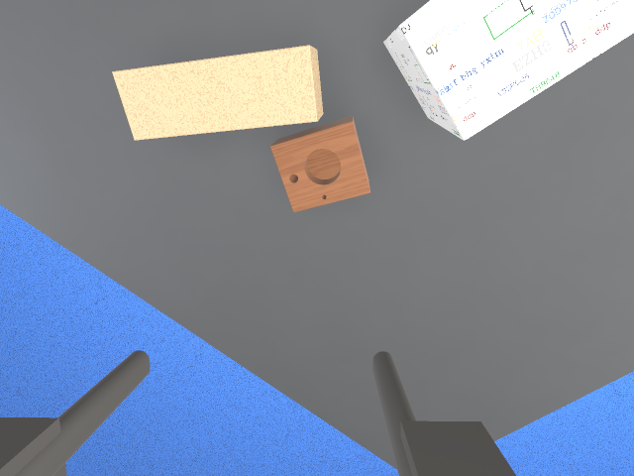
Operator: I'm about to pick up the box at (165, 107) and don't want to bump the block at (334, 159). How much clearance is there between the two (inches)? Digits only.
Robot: 0.4
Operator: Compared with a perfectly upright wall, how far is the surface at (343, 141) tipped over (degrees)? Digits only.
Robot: 90
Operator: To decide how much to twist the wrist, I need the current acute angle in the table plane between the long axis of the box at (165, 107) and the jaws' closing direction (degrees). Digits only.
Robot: 5
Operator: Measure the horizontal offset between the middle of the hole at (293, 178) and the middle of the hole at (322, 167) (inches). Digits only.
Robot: 1.2
